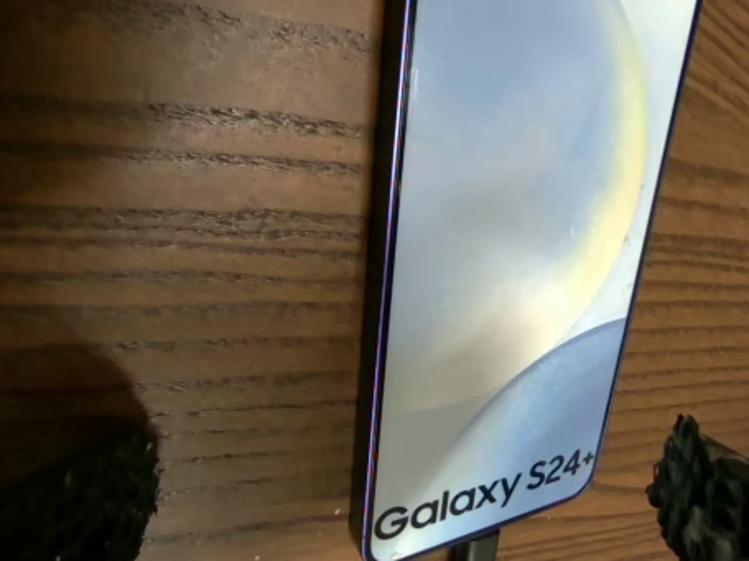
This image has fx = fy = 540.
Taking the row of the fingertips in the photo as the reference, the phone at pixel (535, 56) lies above it.
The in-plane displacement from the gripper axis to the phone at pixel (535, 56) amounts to 1.0 inches to the right and 2.5 inches up.
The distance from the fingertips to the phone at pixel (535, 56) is 3.1 inches.
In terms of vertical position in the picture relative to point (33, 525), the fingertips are further up.
